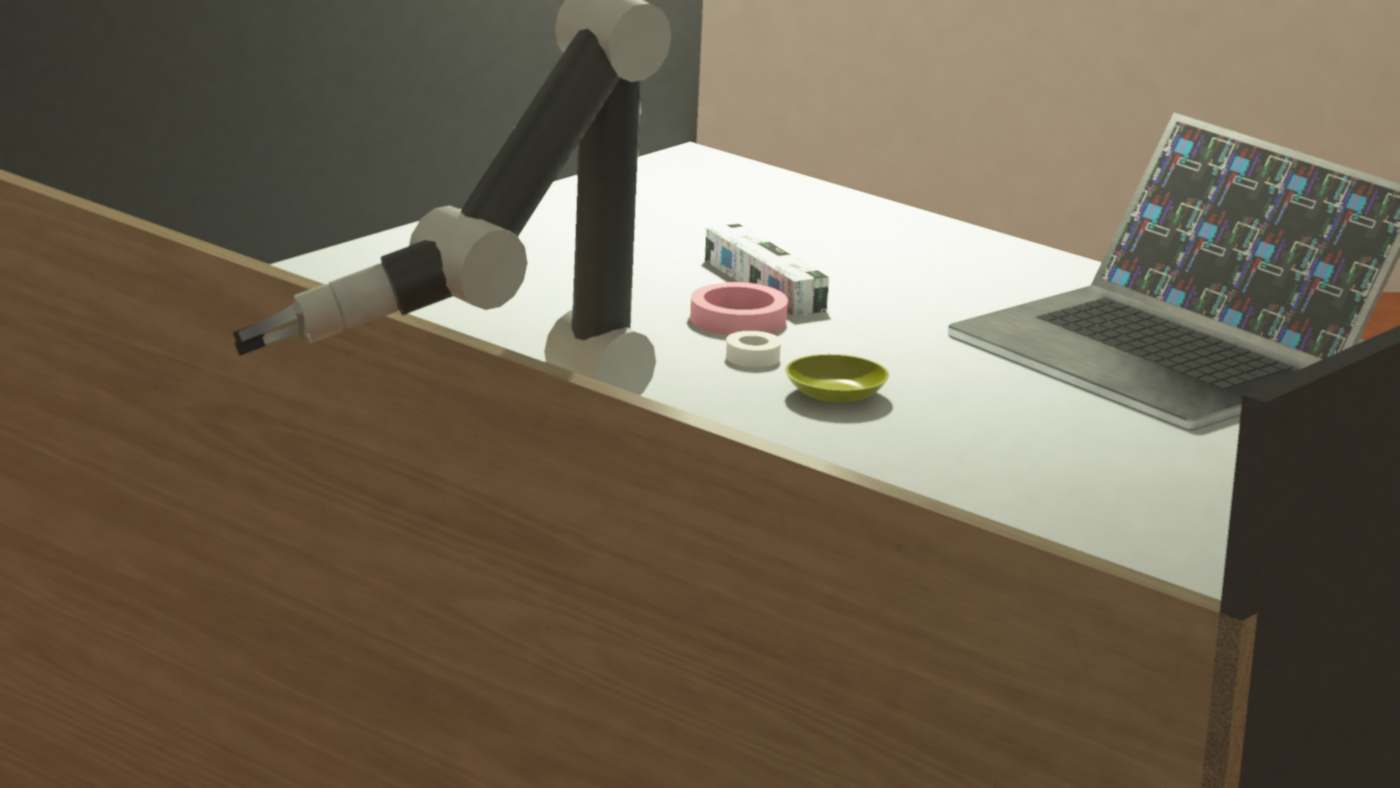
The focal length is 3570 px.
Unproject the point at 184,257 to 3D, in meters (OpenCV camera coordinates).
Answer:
(-0.478, -0.127, 3.311)

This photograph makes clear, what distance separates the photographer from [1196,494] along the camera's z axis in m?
3.40

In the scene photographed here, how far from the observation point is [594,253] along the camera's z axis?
326.2cm

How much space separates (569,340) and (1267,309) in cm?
85.9

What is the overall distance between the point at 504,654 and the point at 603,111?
496 mm

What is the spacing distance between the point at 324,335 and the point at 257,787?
0.58 meters

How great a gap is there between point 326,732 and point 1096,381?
87.5 centimetres

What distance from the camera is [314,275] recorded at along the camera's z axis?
3877 millimetres

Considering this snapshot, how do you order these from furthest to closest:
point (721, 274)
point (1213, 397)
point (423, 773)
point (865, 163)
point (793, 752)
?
point (865, 163)
point (721, 274)
point (1213, 397)
point (423, 773)
point (793, 752)

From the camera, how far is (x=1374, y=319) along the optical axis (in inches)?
259.68

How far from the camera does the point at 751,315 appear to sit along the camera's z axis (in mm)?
3750

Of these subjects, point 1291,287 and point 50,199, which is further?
point 1291,287

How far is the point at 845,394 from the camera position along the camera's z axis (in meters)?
3.55

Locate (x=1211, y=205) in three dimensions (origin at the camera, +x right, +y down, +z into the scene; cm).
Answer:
(55.4, -20.4, 386.3)

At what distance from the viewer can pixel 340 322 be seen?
9.985 ft

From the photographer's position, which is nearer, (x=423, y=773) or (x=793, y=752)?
(x=793, y=752)

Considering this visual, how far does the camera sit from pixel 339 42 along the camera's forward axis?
389.5cm
